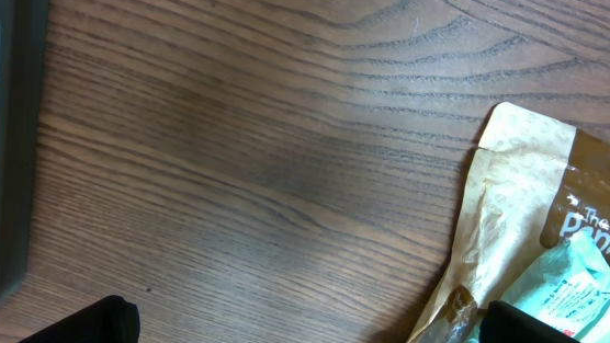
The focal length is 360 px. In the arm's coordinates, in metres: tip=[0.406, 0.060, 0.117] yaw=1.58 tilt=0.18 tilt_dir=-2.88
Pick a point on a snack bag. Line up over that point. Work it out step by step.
Snack bag: at (557, 185)
Where the gripper would land: (312, 191)
Gap right in the image ≈ 0.131 m
Gap up in the image ≈ 0.011 m
Image right, in the arm's axes = (cos(yaw), sin(yaw)) = (cos(1.58), sin(1.58)) = (-0.009, 1.000)
Image up, in the arm's axes = (-sin(yaw), cos(yaw)) = (-1.000, -0.009)
Move = gap right × image right + gap up × image up = 0.131 × (-0.009, 1.000) + 0.011 × (-1.000, -0.009) = (-0.012, 0.131) m
Goal = tip + move = (0.406, 0.060) + (-0.012, 0.131) = (0.394, 0.191) m
Distance to move = √((-0.012)² + 0.131²) = 0.132 m
Lined up before the move (within 0.02 m)? 0.132 ≥ 0.02, so no
